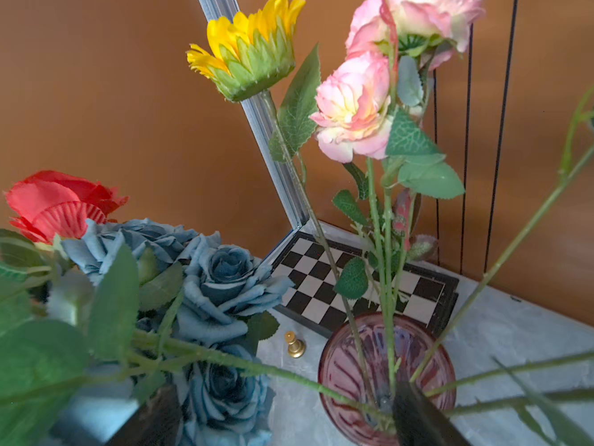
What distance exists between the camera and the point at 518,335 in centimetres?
41.7

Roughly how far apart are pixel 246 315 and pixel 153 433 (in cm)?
11.2

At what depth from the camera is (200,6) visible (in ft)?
1.64

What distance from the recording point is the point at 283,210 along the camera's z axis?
0.75m

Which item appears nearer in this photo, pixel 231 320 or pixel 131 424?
pixel 131 424

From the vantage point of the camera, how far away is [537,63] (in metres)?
0.29

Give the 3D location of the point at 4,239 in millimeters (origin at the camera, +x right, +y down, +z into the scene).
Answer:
(-111, 6, 109)

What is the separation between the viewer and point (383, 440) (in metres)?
0.20

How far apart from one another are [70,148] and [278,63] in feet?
1.26

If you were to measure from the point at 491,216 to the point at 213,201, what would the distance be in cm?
47.7

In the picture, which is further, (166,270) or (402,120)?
(166,270)

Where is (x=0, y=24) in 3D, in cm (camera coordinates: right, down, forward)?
(-35.2, -21.9, 34.4)

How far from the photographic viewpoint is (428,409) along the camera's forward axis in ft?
0.26

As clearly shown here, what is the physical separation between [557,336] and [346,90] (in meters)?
0.43

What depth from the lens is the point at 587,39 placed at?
261 mm

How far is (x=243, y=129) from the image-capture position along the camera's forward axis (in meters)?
0.62

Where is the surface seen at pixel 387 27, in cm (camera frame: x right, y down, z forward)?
(5.2, -10.6, 17.9)

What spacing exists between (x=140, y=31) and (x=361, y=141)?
17.07 inches

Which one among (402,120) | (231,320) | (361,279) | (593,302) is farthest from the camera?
(593,302)

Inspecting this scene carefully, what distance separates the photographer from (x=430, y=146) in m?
0.17

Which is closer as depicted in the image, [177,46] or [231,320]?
[231,320]

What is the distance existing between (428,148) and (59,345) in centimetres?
18.0

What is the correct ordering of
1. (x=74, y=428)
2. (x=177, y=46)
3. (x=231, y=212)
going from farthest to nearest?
(x=231, y=212) > (x=177, y=46) > (x=74, y=428)
